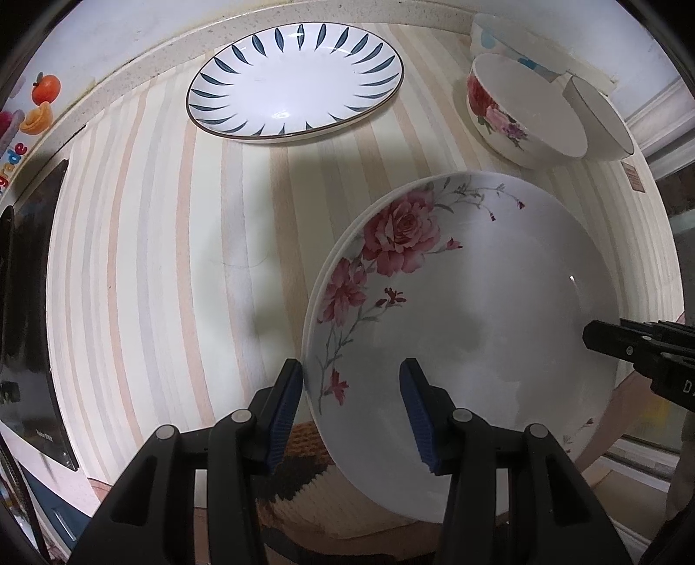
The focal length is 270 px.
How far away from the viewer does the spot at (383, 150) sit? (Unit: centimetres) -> 20.8cm
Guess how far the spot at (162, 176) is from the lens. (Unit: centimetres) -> 18.9cm
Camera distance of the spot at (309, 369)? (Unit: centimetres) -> 10.8cm
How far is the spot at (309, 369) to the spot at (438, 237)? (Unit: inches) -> 3.9in
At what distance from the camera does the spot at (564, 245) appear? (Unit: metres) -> 0.131m
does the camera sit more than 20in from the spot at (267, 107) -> No
